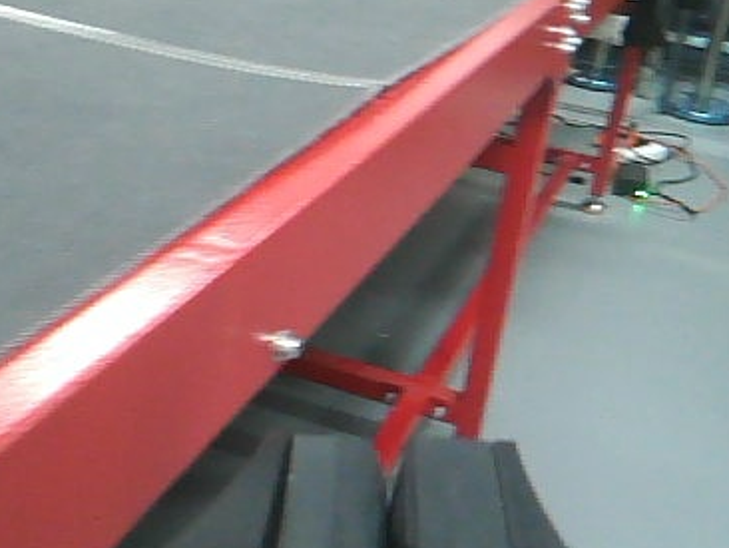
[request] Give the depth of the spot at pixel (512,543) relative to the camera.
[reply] 3.9 inches
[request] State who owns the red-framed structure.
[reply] Can't tell from the photo.
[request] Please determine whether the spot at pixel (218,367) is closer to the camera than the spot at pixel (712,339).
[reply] yes
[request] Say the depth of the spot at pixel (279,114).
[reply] 24.0 inches
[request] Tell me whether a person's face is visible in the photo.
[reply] No, there is no face visible in the photo.
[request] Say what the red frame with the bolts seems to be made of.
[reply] It seems to be made of painted metal.
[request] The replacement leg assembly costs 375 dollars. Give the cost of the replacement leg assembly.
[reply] 375 dollars
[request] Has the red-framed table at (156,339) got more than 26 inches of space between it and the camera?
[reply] no
